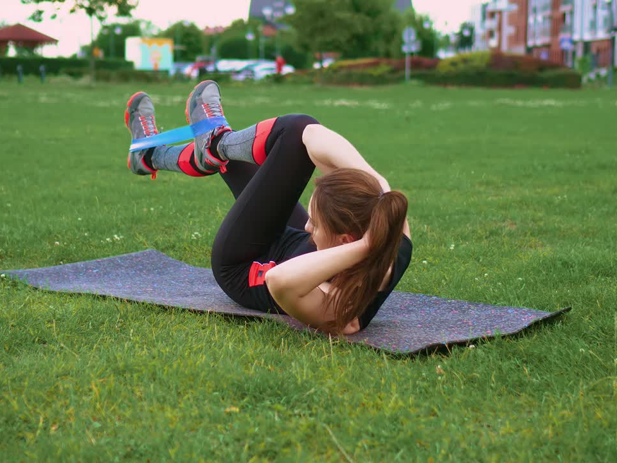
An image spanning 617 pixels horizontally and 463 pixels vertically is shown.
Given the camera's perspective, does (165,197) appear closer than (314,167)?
No

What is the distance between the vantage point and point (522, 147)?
43.2 feet

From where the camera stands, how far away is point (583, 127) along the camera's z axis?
55.1 ft

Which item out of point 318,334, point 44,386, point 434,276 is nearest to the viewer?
point 44,386

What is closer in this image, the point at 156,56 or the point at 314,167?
the point at 314,167

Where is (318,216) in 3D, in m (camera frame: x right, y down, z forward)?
(0.05, -0.07, 3.65)

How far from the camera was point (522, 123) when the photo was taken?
1780 cm

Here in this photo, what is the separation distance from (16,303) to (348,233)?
205 cm

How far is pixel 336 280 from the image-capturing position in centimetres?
366

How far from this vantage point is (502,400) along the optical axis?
10.5ft

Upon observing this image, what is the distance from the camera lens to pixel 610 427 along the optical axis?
2.91 m

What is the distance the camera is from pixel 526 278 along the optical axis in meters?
5.15

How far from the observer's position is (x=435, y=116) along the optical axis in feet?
65.4

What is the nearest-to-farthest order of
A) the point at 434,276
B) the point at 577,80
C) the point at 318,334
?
the point at 318,334 → the point at 434,276 → the point at 577,80

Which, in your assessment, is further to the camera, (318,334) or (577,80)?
(577,80)

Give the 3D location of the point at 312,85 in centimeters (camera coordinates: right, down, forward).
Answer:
(22, -778, 4095)

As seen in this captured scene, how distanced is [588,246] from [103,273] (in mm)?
3636

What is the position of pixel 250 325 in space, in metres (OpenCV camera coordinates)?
(-0.31, 0.50, 4.10)

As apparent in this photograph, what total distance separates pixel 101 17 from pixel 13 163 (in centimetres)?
2752

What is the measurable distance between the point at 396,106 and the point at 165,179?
15.3m

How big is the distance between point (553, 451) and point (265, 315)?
1.80 m

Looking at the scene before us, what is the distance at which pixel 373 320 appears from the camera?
424cm

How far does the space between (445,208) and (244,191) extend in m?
4.08
